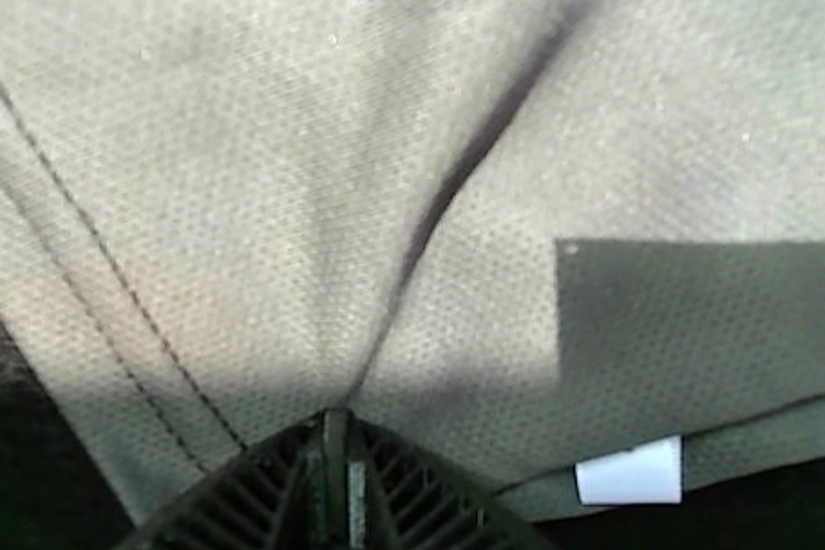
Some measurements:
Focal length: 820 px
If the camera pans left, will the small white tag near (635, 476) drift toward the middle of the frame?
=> No.
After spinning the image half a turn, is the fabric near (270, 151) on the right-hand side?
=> Yes.
